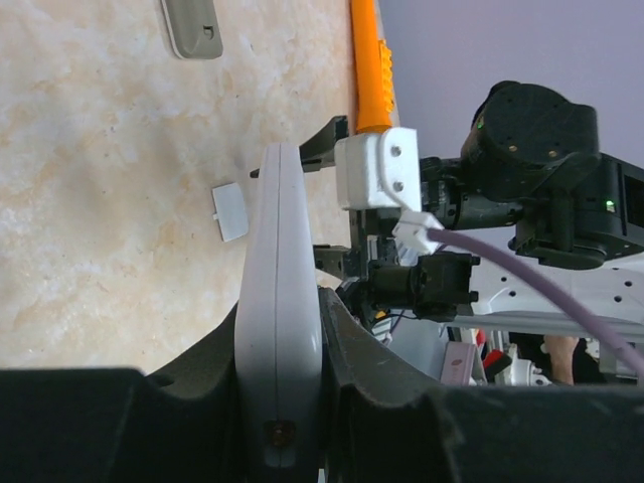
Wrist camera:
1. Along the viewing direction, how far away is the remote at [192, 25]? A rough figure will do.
337mm
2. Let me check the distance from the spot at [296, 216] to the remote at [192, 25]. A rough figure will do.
290mm
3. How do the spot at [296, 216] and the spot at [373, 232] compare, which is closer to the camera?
the spot at [296, 216]
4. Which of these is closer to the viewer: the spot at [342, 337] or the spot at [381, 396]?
the spot at [381, 396]
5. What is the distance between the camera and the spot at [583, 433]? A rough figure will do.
34mm
